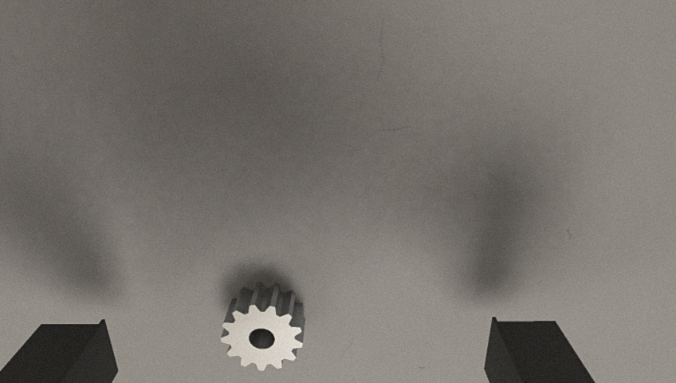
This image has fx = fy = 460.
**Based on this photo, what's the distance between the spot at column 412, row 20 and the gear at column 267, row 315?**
79 millimeters

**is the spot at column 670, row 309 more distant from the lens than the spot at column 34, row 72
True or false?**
True

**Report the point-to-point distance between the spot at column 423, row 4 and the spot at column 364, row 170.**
40 millimeters

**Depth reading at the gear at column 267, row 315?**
119 millimeters

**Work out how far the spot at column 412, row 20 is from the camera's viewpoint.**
101 millimeters

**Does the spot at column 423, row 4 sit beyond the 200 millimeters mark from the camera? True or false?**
False

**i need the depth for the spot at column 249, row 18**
101 millimeters

